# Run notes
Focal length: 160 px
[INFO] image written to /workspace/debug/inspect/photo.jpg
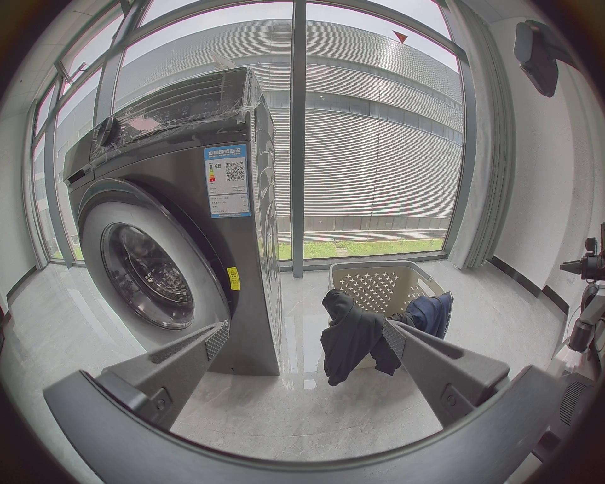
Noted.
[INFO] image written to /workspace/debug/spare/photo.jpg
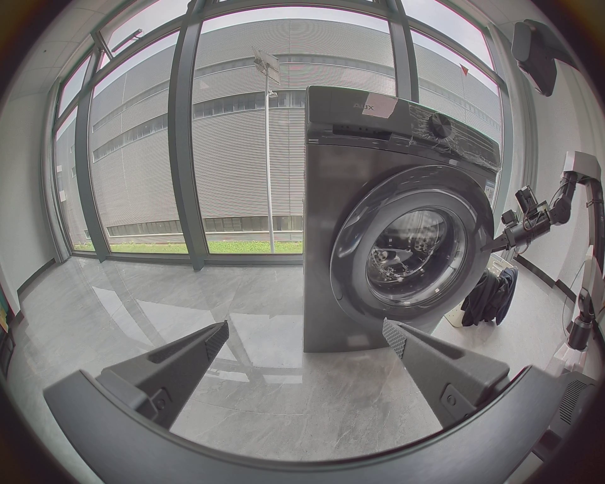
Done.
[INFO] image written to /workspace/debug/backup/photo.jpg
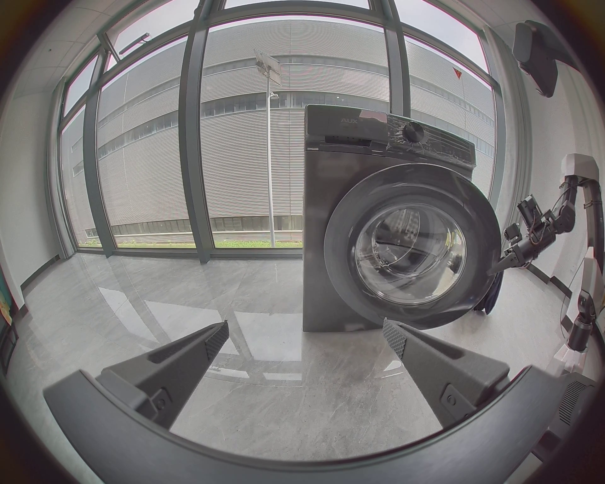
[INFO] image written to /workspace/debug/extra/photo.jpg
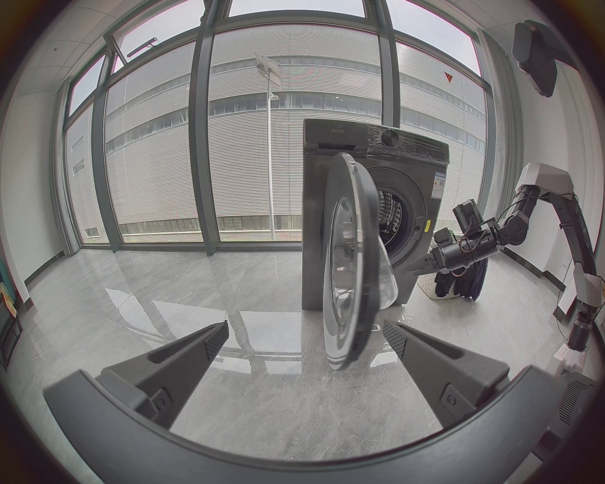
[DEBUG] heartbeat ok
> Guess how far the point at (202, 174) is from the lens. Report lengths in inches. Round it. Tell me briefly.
Roughly 44 inches from the viewpoint.
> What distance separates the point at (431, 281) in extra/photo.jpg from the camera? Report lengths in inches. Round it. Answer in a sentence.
That's 32 inches.
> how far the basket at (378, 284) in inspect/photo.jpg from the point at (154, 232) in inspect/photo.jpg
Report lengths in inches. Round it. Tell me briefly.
Roughly 29 inches.
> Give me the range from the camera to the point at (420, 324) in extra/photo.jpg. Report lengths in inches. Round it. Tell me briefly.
Around 27 inches.
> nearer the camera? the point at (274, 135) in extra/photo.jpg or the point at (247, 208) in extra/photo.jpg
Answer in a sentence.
The point at (274, 135) in extra/photo.jpg is closer.
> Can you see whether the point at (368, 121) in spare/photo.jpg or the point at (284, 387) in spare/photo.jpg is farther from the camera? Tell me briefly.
The point at (284, 387) in spare/photo.jpg.
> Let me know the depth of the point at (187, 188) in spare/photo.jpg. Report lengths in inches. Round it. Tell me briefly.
Roughly 37 inches from the viewpoint.
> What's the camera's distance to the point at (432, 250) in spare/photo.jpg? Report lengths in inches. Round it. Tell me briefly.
Looks like 17 inches.
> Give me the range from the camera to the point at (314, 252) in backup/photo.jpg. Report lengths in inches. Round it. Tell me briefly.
About 20 inches from the camera.
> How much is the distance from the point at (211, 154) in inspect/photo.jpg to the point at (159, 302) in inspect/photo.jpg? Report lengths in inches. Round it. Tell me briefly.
~19 inches
